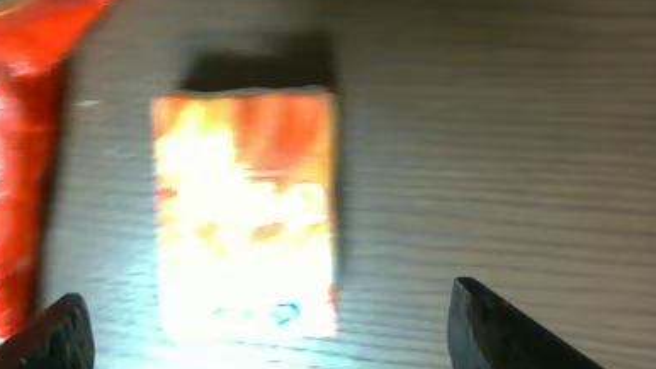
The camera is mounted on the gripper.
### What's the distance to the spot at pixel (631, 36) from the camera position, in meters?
0.178 meters

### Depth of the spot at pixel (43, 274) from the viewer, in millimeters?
191 millimeters

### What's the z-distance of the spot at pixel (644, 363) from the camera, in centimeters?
19.9 centimeters

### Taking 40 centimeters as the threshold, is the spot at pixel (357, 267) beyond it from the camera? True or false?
False

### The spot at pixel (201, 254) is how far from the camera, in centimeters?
16.1 centimeters

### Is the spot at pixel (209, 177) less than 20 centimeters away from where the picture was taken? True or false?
True

